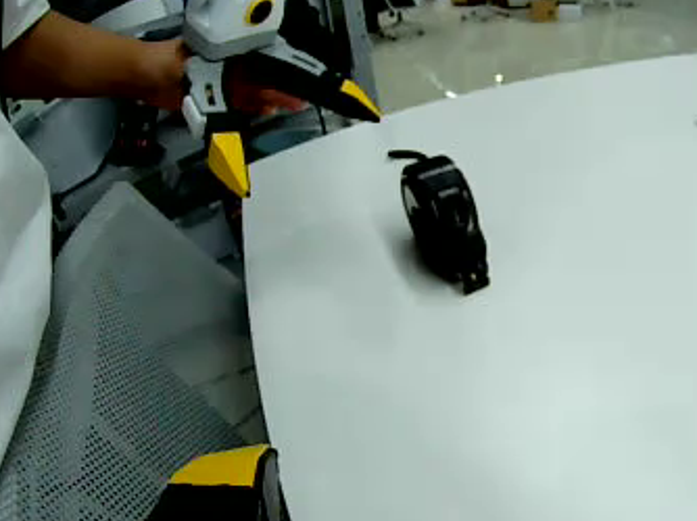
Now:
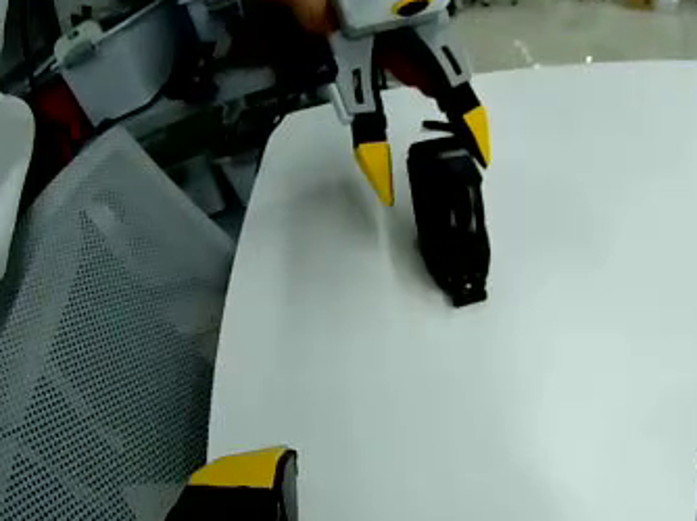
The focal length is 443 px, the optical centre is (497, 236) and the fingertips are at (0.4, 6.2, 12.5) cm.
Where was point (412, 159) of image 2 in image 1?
[405, 182]
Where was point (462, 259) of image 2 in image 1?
[464, 255]
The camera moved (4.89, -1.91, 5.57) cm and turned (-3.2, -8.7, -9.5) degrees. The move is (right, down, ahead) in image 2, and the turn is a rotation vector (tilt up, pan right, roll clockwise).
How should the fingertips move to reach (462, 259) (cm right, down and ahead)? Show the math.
Match in image 1: (464, 255)
Lens distortion: small
Without the rotation = (464, 255) rotated by (3.2, 8.7, 9.5) degrees = (530, 230)
Parallax in x = 530 - 462 = 68 px
Pixels from centre = 530 - 497 = 33 px
Depth = (focal length * move right - pixels from centre * move ahead) / parallax = (443 * 4.89 - 33 * 5.57) / 68 = (2166.27 - 183.81) / 68 = 1982.46 / 68 = 29.2 cm
Right of the camera = (x - centre x) * depth / focal length = (462 - 497) * 29.2 / 443 = -2.3 cm
Down from the camera = (y - centre y) * depth / focal length = (259 - 236) * 29.2 / 443 = 1.5 cm
From the fingertips = (right, down, depth) - fingertips = (-2.3, 1.5, 29.2) - (0.4, 6.2, 12.5) = (-2.7, -4.7, 16.7) cm
Between the fingers? no
